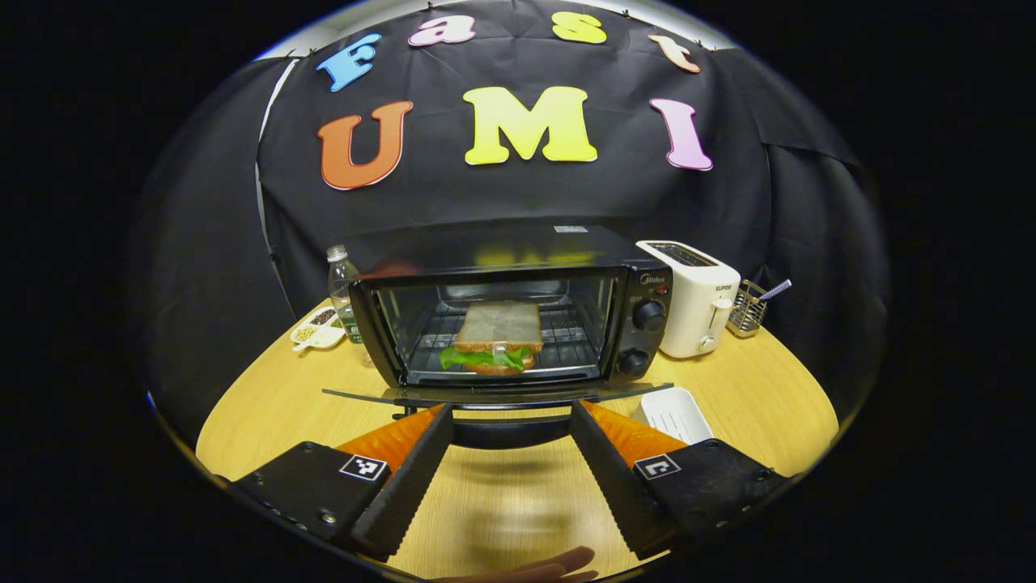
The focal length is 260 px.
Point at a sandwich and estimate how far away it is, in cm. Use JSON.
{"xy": [498, 345], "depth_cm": 28.4}
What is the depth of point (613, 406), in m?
0.281
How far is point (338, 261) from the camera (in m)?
0.301
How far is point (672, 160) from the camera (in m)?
0.534
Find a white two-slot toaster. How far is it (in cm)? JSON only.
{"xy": [706, 280], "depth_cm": 26.9}
